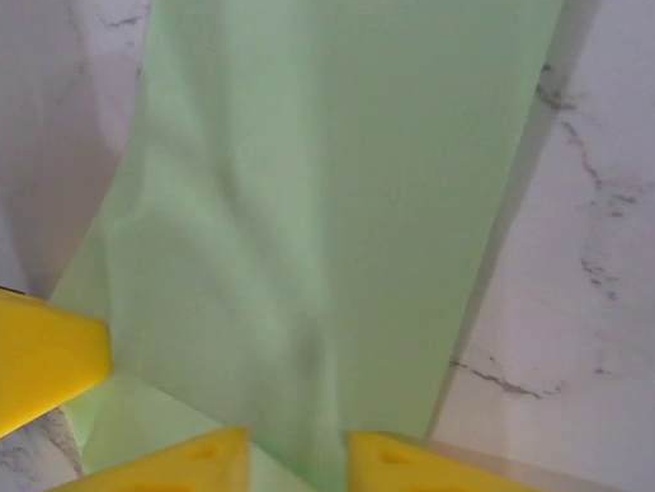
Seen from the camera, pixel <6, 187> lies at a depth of 16 centimeters.
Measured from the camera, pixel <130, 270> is 13 centimeters away.
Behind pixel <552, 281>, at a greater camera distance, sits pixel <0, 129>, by 8 centimeters.
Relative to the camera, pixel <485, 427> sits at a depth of 8 centimeters.
